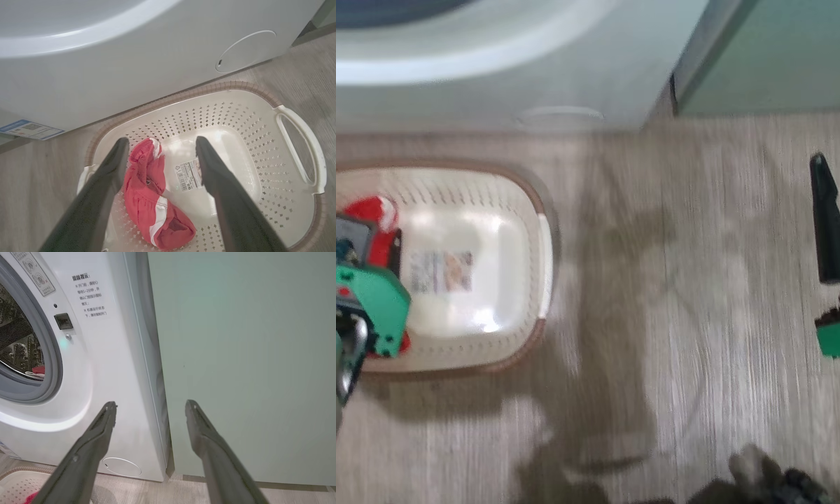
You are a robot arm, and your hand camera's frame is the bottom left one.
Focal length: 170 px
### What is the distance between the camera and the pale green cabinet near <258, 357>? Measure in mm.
~220 mm.

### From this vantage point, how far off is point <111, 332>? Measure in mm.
~212 mm.

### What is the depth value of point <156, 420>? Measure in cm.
~32.9 cm.

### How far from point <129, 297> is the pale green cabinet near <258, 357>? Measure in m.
~0.172 m.

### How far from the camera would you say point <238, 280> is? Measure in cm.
~17.2 cm.

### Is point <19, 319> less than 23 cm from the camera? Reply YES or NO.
NO.

